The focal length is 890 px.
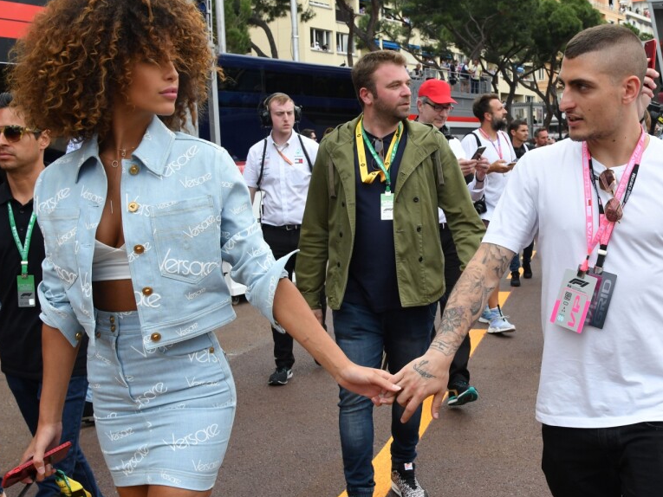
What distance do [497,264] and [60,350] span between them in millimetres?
1345

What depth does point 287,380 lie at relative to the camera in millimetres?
6867

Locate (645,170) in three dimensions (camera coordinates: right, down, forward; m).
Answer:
(0.92, -0.23, 2.58)

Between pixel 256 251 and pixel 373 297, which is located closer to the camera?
pixel 256 251

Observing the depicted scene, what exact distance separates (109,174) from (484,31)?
161 ft

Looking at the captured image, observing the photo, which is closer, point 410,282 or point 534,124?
point 410,282

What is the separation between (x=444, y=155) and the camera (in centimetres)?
426

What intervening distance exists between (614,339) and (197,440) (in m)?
1.21

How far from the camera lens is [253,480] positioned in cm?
479

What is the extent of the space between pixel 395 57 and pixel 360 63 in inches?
6.9

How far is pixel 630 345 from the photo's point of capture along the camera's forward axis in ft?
8.28

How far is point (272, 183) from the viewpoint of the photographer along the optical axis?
7.12 m

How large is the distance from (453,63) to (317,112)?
33.7m

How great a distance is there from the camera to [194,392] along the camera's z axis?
2468 mm

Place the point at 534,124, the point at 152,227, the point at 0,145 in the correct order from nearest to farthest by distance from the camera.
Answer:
the point at 152,227 → the point at 0,145 → the point at 534,124

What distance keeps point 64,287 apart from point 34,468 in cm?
53

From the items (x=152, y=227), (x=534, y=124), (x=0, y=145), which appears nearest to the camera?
(x=152, y=227)

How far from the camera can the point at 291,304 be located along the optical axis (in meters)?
2.47

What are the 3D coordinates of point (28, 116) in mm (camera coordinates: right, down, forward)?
(-872, -380, 2592)

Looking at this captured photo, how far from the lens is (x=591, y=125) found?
263 cm

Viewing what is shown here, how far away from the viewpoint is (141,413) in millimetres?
2466

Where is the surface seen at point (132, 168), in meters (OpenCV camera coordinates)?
(-0.55, -0.22, 2.46)

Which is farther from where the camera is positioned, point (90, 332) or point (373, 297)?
point (373, 297)
